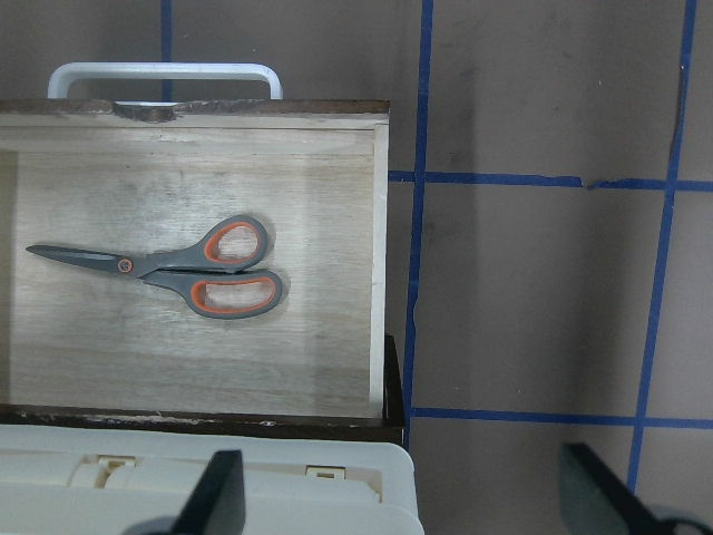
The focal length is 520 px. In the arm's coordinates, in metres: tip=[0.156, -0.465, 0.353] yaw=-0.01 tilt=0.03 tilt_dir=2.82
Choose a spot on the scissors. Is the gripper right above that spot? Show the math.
Scissors: pixel (204, 272)
Going straight down, the gripper lands at: (387, 329)
Error right in the picture ≈ -0.136 m
Error up in the picture ≈ 0.038 m
Picture right, in the arm's axes = (cos(yaw), sin(yaw)) = (cos(-0.01), sin(-0.01)) = (1.000, -0.010)
Picture up, in the arm's axes = (-sin(yaw), cos(yaw)) = (0.010, 1.000)
Move = error right · picture right + error up · picture up = -0.136 · (1.000, -0.010) + 0.038 · (0.010, 1.000) = (-0.136, 0.039) m
New position = tip + move = (0.156, -0.465) + (-0.136, 0.039) = (0.020, -0.426) m
Distance to move = √((-0.136)² + 0.039²) = 0.141 m
Lined up (within 0.02 m)? 0.141 ≥ 0.02, so no
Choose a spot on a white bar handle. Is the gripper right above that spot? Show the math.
White bar handle: pixel (68, 73)
Going straight down, the gripper lands at: (387, 329)
Error right in the picture ≈ -0.218 m
Error up in the picture ≈ 0.181 m
Picture right, in the arm's axes = (cos(yaw), sin(yaw)) = (cos(-0.01), sin(-0.01)) = (1.000, -0.010)
Picture up, in the arm's axes = (-sin(yaw), cos(yaw)) = (0.010, 1.000)
Move = error right · picture right + error up · picture up = -0.218 · (1.000, -0.010) + 0.181 · (0.010, 1.000) = (-0.216, 0.183) m
New position = tip + move = (0.156, -0.465) + (-0.216, 0.183) = (-0.060, -0.282) m
Distance to move = √((-0.216)² + 0.183²) = 0.283 m
Lined up (within 0.02 m)? 0.283 ≥ 0.02, so no
